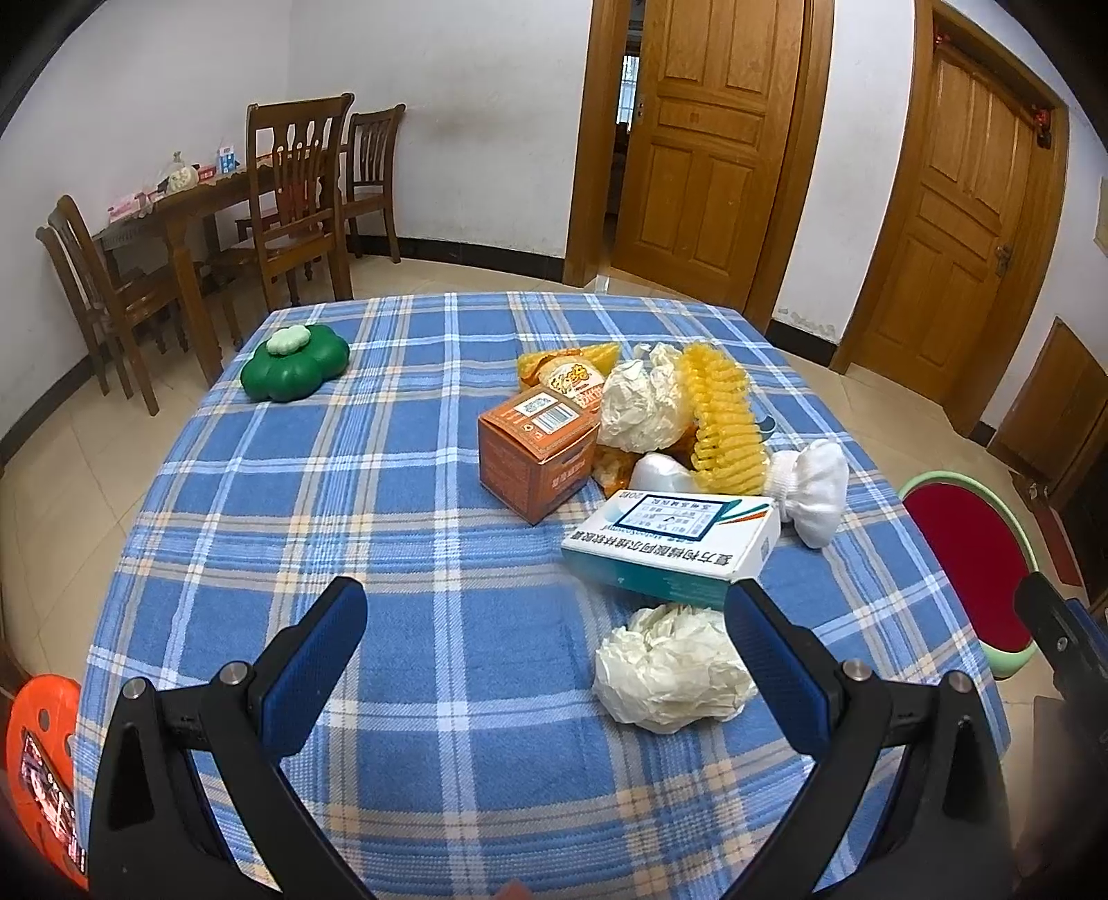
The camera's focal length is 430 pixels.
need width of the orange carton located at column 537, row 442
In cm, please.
~6.2 centimeters.
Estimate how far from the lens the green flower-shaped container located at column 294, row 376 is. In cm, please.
~27.1 centimeters.
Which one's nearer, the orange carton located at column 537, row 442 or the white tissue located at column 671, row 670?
The white tissue.
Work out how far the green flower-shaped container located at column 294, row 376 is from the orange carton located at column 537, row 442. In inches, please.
~8.1 inches.
